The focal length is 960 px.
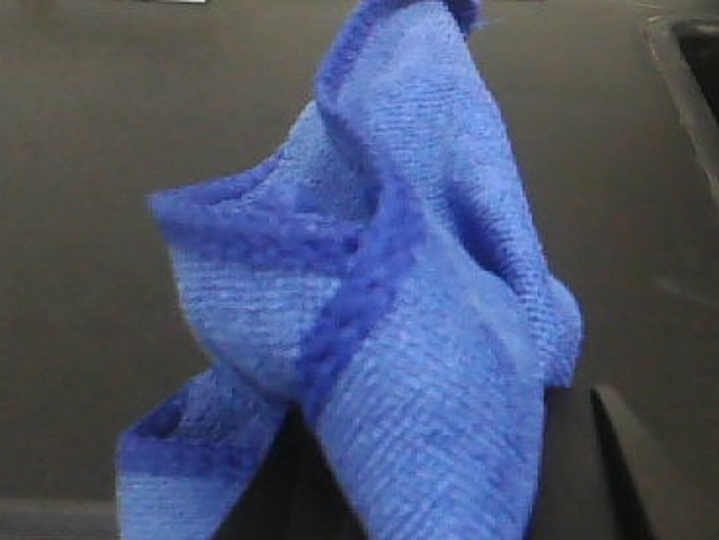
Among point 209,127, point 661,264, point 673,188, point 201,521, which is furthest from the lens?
point 209,127

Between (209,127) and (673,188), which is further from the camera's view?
(209,127)

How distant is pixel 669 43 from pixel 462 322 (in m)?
0.744

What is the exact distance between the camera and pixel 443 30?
0.480 ft

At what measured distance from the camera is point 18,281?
52.4cm

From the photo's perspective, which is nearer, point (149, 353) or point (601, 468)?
point (601, 468)

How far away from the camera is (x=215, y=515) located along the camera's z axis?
0.413 feet

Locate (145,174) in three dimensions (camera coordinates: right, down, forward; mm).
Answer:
(-130, -59, 608)

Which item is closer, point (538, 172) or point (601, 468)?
point (601, 468)

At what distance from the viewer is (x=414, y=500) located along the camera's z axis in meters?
0.091

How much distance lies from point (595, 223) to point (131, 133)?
30.8 centimetres

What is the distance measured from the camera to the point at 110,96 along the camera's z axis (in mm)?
693

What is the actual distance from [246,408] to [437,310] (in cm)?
3.2

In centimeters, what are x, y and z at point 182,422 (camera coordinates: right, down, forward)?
(-2.3, 2.0, 13.1)

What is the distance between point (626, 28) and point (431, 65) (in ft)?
2.385

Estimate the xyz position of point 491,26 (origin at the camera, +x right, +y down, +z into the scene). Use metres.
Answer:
(0.112, -0.208, 0.808)

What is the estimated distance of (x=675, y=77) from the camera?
726 millimetres

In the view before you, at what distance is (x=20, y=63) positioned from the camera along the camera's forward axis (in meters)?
0.736

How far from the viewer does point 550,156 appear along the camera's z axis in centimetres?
62.7

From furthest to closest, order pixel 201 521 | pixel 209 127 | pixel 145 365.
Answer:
1. pixel 209 127
2. pixel 145 365
3. pixel 201 521

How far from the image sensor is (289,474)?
0.332 ft

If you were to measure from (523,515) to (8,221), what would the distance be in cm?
52.1

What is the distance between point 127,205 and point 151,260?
58 millimetres
